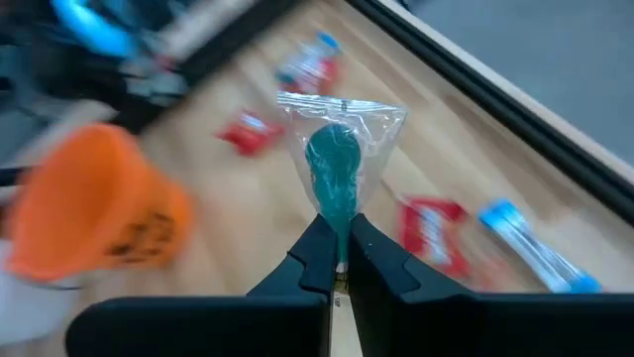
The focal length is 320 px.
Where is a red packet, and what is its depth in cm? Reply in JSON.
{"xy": [432, 216], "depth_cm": 30.9}
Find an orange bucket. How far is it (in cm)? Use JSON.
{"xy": [104, 233], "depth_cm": 29.1}
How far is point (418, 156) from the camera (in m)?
0.35
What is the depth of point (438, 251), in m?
0.29
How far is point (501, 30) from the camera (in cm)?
131.9
